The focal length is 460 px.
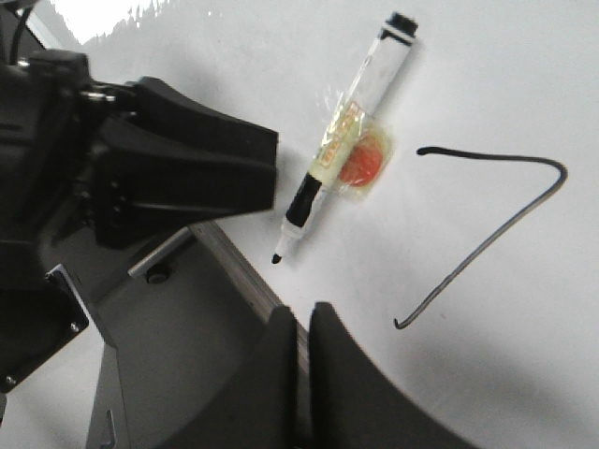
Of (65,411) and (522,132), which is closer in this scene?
(522,132)

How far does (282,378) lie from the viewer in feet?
0.260

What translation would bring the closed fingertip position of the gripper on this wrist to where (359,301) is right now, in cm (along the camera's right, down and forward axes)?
(3.0, 1.5, 13.1)

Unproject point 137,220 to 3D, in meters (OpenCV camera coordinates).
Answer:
(-0.072, 0.002, 0.199)

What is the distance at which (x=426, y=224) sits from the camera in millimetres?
218

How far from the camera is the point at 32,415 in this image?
429 mm

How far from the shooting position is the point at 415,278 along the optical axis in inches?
8.82

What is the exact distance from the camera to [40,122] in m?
0.174

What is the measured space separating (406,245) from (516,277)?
0.169 feet

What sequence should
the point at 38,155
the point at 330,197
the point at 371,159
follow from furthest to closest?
the point at 330,197, the point at 371,159, the point at 38,155

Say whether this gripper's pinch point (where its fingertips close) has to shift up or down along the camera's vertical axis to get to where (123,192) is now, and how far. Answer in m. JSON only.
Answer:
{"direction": "up", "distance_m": 0.041}

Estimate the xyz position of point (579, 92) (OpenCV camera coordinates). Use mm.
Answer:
(104, -46, 174)

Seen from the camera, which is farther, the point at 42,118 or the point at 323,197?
the point at 323,197

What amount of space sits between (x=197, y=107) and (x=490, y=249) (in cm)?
15.4

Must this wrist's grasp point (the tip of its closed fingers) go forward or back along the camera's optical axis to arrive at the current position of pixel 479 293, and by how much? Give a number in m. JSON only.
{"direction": "forward", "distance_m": 0.086}

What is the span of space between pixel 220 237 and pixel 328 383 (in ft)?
0.847

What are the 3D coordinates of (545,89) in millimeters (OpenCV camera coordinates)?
(95, -49, 181)

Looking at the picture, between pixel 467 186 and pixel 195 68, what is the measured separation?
22.1 cm

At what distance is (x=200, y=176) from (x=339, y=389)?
13.9 cm

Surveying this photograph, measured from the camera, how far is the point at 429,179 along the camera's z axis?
8.50 inches

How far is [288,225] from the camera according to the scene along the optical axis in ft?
0.813

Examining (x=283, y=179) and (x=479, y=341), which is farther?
(x=283, y=179)

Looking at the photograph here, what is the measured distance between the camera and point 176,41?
0.347 metres

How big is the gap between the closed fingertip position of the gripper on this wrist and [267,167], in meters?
0.107

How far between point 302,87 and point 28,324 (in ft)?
1.055

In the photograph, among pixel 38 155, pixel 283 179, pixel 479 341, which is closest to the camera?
pixel 38 155

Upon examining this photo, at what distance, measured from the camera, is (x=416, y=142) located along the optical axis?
219 mm
